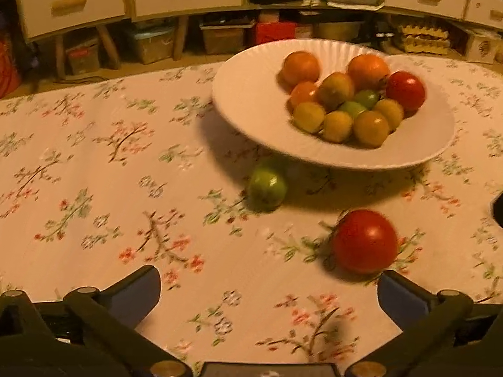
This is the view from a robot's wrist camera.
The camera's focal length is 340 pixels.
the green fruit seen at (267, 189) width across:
2.6 cm.
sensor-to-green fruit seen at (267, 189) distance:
22.1 cm.
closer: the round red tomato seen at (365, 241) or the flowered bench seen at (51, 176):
The round red tomato.
